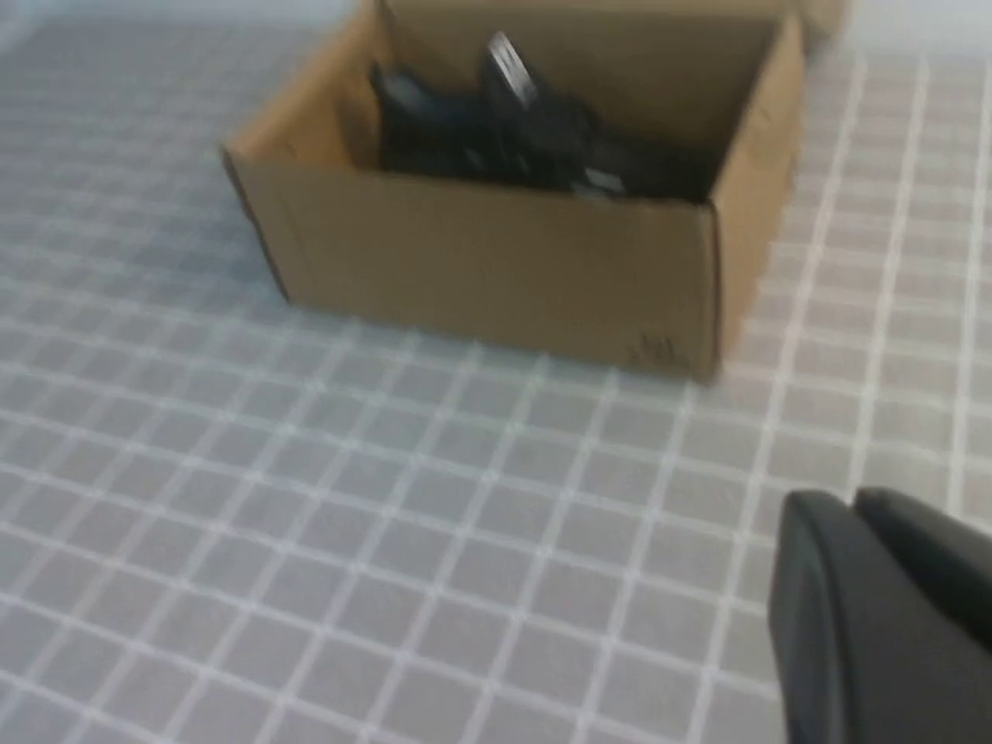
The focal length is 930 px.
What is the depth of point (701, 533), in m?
0.494
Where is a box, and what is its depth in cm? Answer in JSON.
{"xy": [642, 285], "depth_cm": 53.0}
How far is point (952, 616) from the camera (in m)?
0.090
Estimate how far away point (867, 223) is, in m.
0.649
